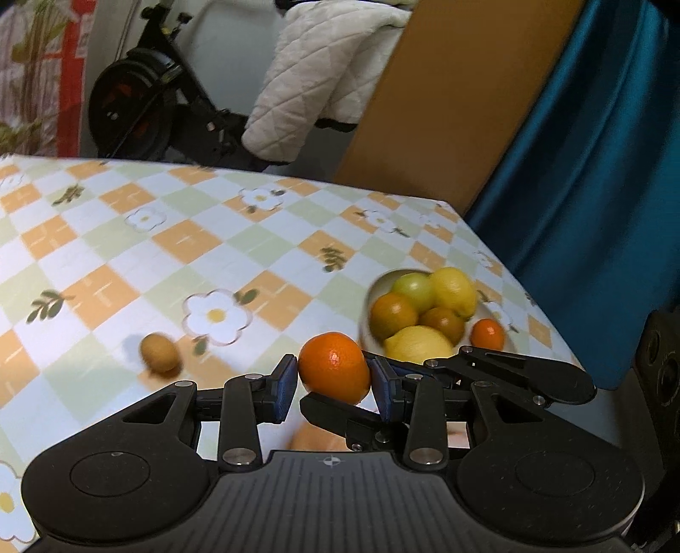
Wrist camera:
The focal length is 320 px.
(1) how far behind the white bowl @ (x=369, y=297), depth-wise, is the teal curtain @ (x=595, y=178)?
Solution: About 142 mm.
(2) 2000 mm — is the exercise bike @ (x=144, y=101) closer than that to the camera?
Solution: Yep.
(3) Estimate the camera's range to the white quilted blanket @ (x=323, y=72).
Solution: About 630 mm.
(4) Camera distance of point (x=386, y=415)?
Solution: About 106 mm.
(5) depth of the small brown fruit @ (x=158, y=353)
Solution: About 186 mm.
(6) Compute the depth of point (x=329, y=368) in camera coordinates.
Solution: About 143 mm.
